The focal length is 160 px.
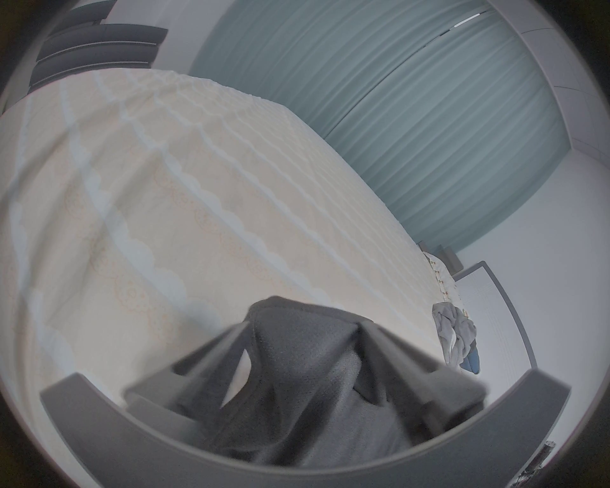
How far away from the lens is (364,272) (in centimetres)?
25.4

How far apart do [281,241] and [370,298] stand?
0.505 feet

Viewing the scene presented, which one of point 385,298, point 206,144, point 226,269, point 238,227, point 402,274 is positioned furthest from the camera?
point 402,274

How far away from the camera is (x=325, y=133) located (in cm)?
114.1

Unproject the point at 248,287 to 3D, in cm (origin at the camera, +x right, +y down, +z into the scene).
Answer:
(-4.2, 3.3, 11.8)

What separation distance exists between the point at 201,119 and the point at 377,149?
1.285 m

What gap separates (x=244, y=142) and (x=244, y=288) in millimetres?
236

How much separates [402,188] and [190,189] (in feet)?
4.859

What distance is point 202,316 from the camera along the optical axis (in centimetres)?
8.5

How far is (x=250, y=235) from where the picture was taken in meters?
0.145

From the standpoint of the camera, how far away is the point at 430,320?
15.47 inches

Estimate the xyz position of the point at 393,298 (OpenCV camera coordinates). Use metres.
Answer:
(0.170, 0.104, 0.280)

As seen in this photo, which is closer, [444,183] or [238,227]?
[238,227]

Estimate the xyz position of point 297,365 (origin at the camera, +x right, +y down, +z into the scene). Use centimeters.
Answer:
(-0.3, 5.9, 6.9)

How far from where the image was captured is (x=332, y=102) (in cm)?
99.2

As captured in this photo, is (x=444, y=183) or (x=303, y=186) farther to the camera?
(x=444, y=183)

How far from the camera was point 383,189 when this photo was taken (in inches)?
49.91

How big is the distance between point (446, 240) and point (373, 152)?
1128 mm

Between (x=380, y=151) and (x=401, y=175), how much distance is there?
256 millimetres

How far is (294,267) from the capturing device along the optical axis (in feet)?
0.523

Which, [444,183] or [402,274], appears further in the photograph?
[444,183]

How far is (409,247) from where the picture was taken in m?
0.753

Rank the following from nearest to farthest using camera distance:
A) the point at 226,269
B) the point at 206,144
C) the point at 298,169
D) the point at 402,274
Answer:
the point at 226,269 < the point at 206,144 < the point at 298,169 < the point at 402,274
